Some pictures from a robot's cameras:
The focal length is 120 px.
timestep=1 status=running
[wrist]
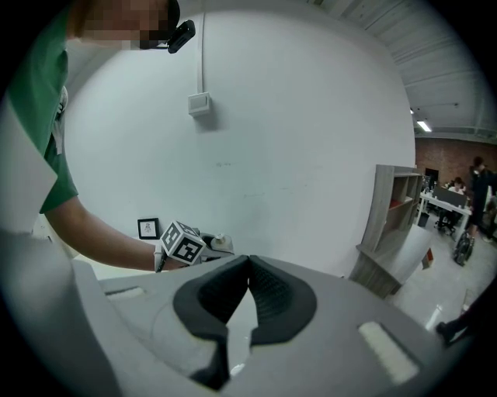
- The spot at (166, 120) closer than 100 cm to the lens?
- yes
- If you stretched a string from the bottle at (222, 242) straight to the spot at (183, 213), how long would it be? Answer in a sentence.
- The Euclidean distance from the bottle at (222, 242) to the spot at (183, 213) measures 31.3 cm.
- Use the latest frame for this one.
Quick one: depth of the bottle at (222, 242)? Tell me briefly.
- The depth of the bottle at (222, 242) is 33.4 cm.
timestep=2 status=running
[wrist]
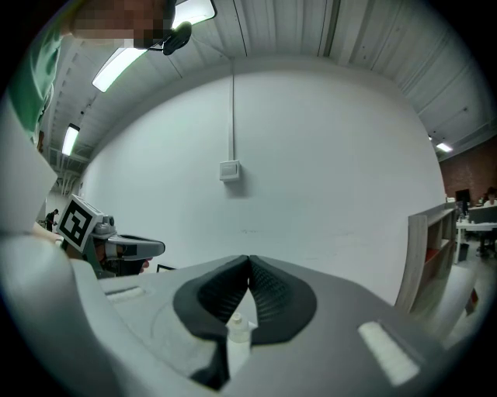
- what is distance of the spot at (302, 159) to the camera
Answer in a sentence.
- Looking through the camera, the spot at (302, 159) is about 50.0 cm away.
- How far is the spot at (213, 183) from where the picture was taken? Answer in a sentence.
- Looking through the camera, the spot at (213, 183) is about 54.8 cm away.
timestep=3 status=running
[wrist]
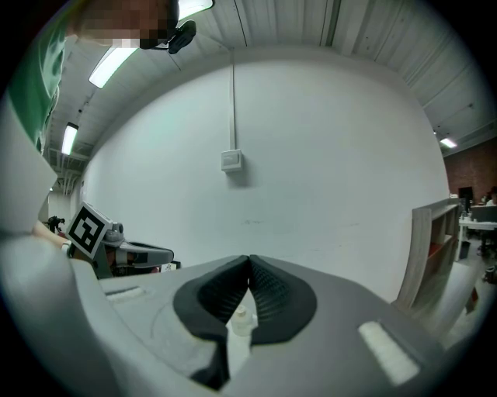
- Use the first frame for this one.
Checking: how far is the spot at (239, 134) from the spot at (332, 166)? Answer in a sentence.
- The direct distance between the spot at (239, 134) and the spot at (332, 166) works out to 48.7 cm.
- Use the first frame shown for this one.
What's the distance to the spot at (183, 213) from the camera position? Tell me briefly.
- The depth of the spot at (183, 213) is 52.7 cm.
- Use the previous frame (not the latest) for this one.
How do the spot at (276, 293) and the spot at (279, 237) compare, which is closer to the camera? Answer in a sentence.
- Measured from the camera, the closer of the spot at (276, 293) and the spot at (279, 237) is the spot at (276, 293).
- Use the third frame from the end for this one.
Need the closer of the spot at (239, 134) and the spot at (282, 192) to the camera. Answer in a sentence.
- Between the spot at (239, 134) and the spot at (282, 192), the one more in the foreground is the spot at (239, 134).
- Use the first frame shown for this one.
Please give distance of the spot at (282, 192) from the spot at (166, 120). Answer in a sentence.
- The direct distance between the spot at (282, 192) and the spot at (166, 120) works out to 63.8 cm.
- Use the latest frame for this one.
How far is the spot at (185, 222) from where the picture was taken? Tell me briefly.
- The spot at (185, 222) sits 54.0 cm from the camera.
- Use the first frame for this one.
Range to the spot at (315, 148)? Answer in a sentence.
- The distance between the lens and the spot at (315, 148) is 49.3 cm.
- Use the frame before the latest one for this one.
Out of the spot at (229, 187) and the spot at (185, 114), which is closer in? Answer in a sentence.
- Checking the spot at (229, 187) against the spot at (185, 114), the one with less depth is the spot at (229, 187).
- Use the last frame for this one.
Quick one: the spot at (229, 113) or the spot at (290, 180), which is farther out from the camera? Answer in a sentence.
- Ranking the spot at (290, 180) and the spot at (229, 113) by depth, the farther comes out as the spot at (229, 113).
